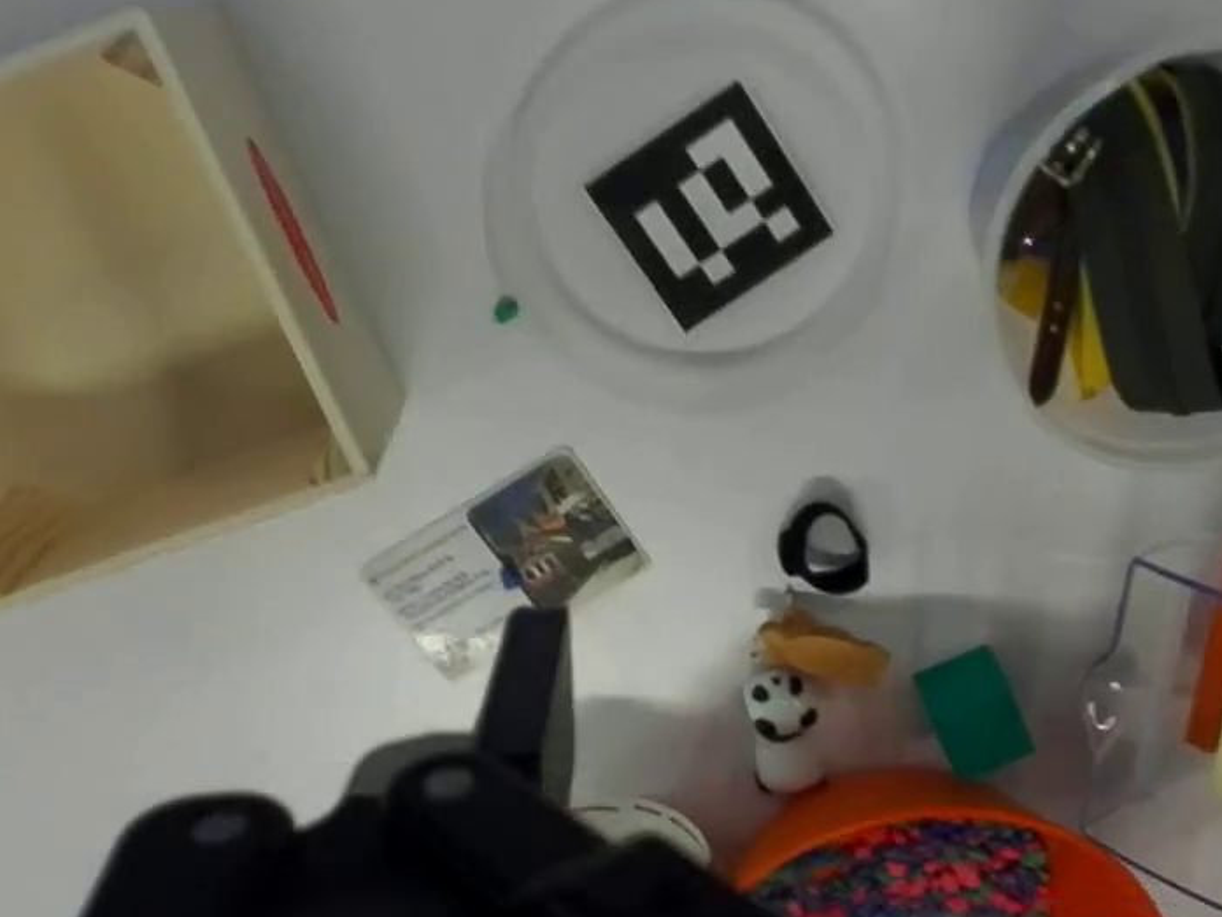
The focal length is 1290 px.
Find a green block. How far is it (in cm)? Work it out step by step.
Location: (975, 712)
Edge pixels: (950, 656), (997, 770)
Apparent size = sqrt((997 - 950)**2 + (770 - 656)**2) = 123 px
Real size ~ 4.2 cm
Distance = focal length * real size / apparent size = 1290 * 4.2 / 123 = 44.0 cm
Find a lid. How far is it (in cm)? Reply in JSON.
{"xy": [533, 172], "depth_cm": 38.3}
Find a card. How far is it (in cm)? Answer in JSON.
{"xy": [516, 556], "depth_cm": 43.8}
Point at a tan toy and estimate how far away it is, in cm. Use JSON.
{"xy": [819, 647], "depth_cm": 44.0}
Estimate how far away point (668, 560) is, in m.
0.440
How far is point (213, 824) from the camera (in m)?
0.107
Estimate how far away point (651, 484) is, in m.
0.428
